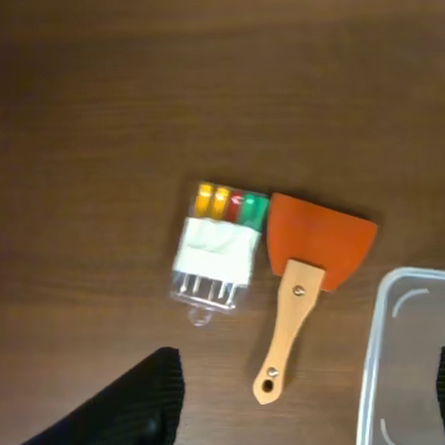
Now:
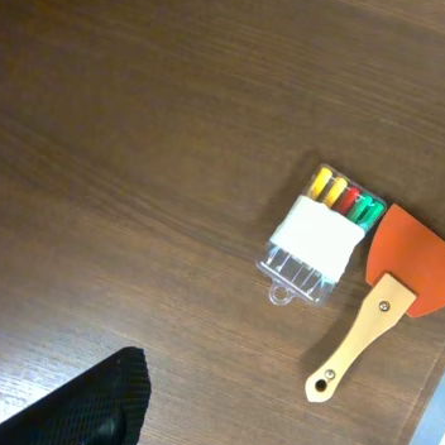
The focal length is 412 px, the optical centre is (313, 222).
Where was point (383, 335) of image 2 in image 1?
[309, 317]
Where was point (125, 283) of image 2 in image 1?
[66, 358]
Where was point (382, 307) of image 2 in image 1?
[297, 293]
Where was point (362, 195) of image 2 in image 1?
[243, 196]
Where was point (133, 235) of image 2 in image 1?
[58, 312]
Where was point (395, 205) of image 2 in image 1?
[276, 194]
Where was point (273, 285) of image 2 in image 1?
[191, 309]
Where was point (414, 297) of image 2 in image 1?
[323, 272]
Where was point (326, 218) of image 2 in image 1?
[217, 229]
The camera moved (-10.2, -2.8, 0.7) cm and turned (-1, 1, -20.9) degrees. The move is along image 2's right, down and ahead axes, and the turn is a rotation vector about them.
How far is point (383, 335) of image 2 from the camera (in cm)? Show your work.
In image 1: (309, 317)
Lens distortion: small
Without the rotation = (309, 317) rotated by (1, -1, 20.9) degrees = (270, 301)
Shift in x = 270 - 383 = -113 px
Pixels from centre = 270 - 313 = -43 px
Depth = (focal length * move right - pixels from centre * move ahead) / shift = (412 * (-10.2) - (-43) * 0.7) / (-113) = (-4202.4 - (-30.1)) / (-113) = -4172.3 / (-113) = 36.9 cm
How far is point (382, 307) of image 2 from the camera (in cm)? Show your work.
In image 1: (297, 293)
Lens distortion: small
Without the rotation = (297, 293) rotated by (1, -1, 20.9) degrees = (267, 274)
Shift in x = 267 - 382 = -115 px
Pixels from centre = 267 - 313 = -46 px
Depth = (focal length * move right - pixels from centre * move ahead) / shift = (412 * (-10.2) - (-46) * 0.7) / (-115) = (-4202.4 - (-32.2)) / (-115) = -4170.2 / (-115) = 36.3 cm
